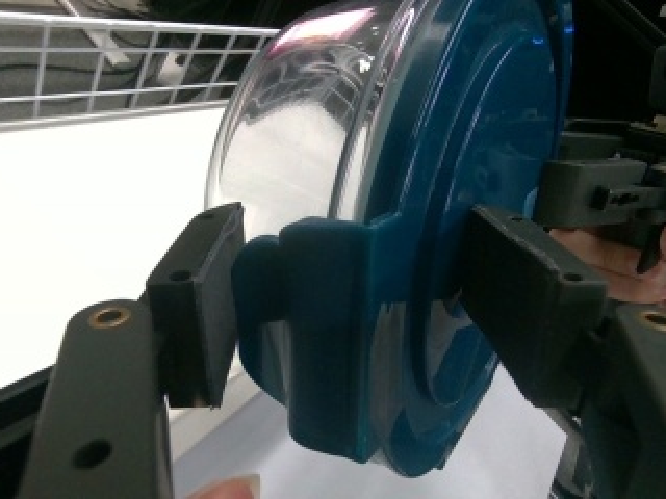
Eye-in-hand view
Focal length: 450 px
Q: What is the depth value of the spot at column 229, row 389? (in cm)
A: 37.7
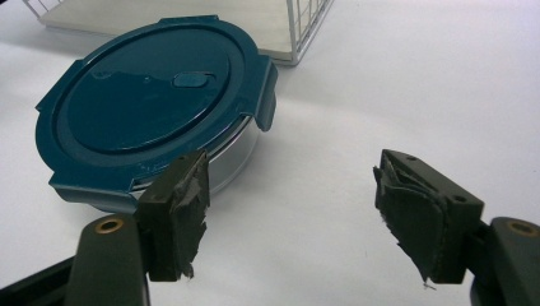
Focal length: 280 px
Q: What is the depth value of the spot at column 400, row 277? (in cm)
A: 15.6
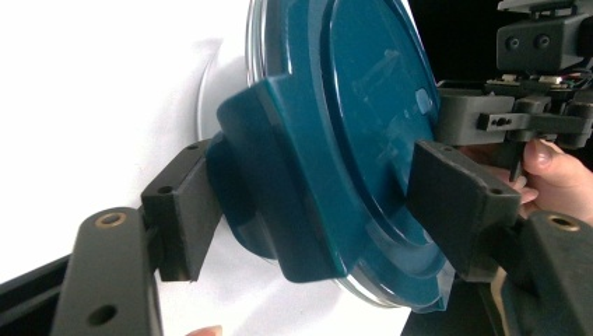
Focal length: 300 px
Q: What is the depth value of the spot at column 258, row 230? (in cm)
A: 8.1
